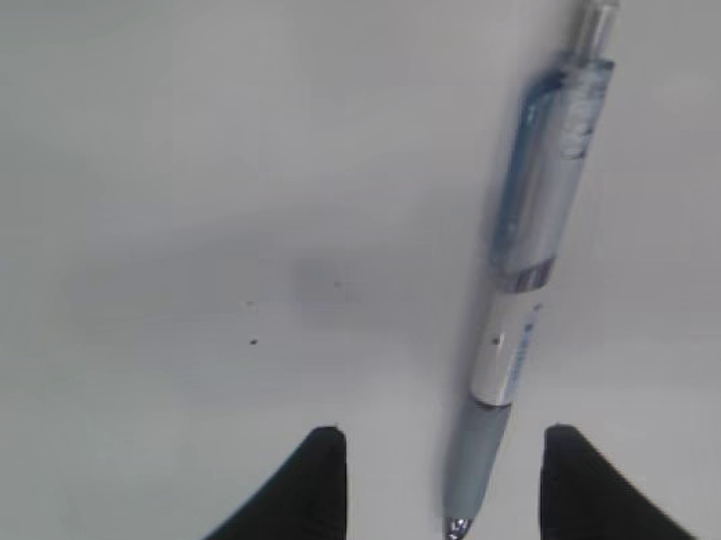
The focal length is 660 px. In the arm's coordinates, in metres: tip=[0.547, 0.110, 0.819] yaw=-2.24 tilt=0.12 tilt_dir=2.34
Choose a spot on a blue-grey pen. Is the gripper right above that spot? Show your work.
Blue-grey pen: pixel (561, 108)
Going straight down, the gripper lands at: (446, 326)
Offset right in the image ≈ 0.023 m
Offset up in the image ≈ 0.056 m
Image right, in the arm's axes = (cos(yaw), sin(yaw)) = (cos(-2.24), sin(-2.24)) = (-0.620, -0.784)
Image up, in the arm's axes = (-sin(yaw), cos(yaw)) = (0.784, -0.620)
Move = offset right × image right + offset up × image up = 0.023 × (-0.620, -0.784) + 0.056 × (0.784, -0.620) = (0.030, -0.053) m
New position = tip + move = (0.547, 0.110) + (0.030, -0.053) = (0.577, 0.057) m
Distance to move = √(0.030² + (-0.053)²) = 0.061 m
Lined up (within 0.02 m)? 0.061 ≥ 0.02, so no
